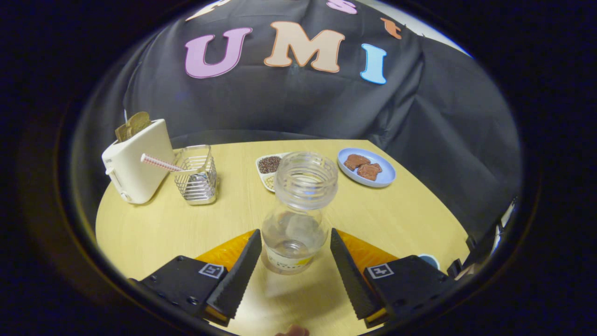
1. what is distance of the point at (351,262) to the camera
8.4 cm.
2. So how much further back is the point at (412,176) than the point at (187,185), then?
21.3 cm.
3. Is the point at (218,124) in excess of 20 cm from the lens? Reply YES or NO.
YES.
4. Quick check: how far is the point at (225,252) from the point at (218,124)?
61.9 cm.
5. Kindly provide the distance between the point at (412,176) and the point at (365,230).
36.2 cm.
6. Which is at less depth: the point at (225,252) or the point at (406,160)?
The point at (225,252).
